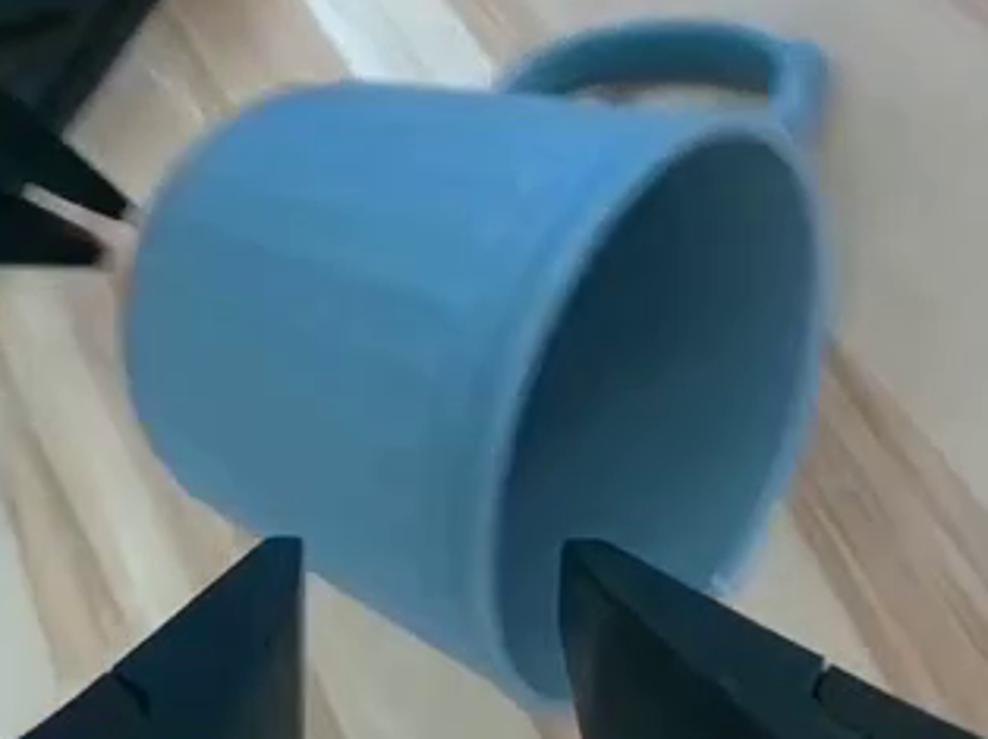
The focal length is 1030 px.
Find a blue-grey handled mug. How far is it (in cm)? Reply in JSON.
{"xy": [479, 284], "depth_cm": 11.5}
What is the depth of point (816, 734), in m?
0.07
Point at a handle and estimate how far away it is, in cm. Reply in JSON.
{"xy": [712, 51], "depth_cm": 18.6}
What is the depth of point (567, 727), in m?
0.19
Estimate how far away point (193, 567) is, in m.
0.26
